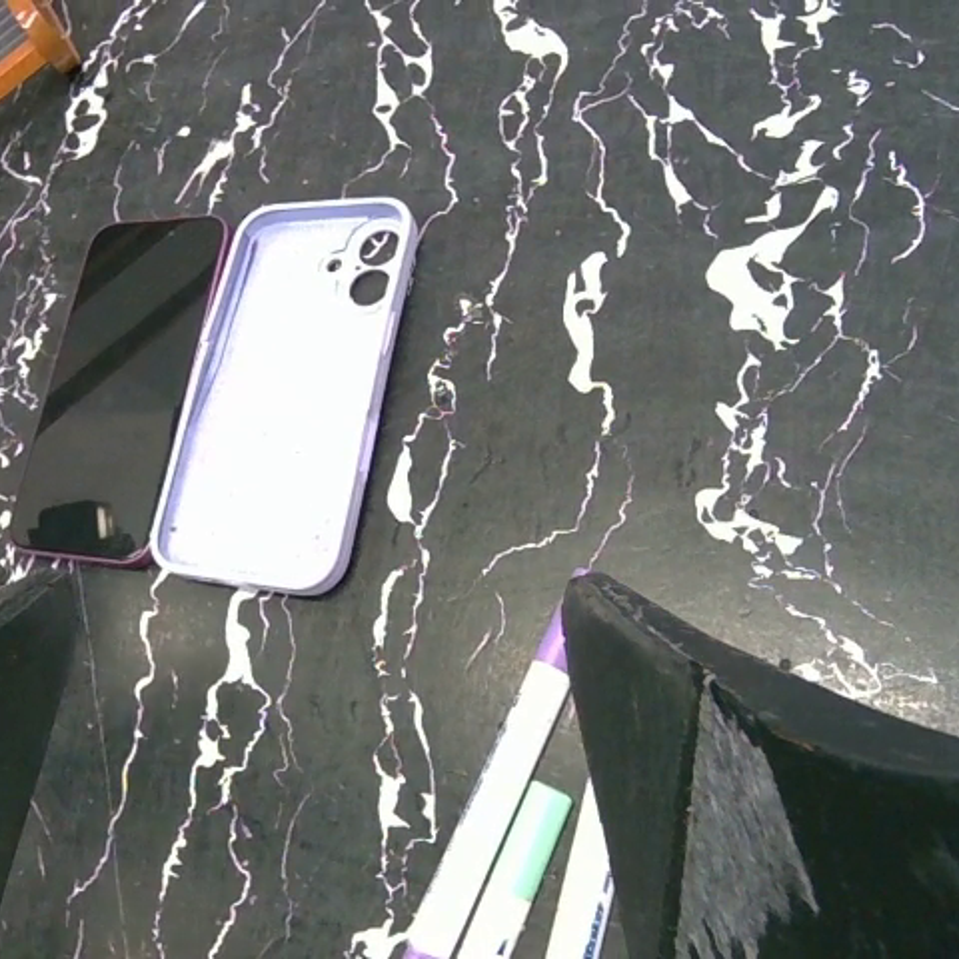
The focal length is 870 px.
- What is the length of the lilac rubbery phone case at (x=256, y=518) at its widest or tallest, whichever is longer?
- It's 15.2 cm long.
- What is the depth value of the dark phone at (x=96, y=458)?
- Its depth is about 34.0 cm.
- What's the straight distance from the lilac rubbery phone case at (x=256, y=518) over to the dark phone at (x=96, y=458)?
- Approximately 7.8 cm.
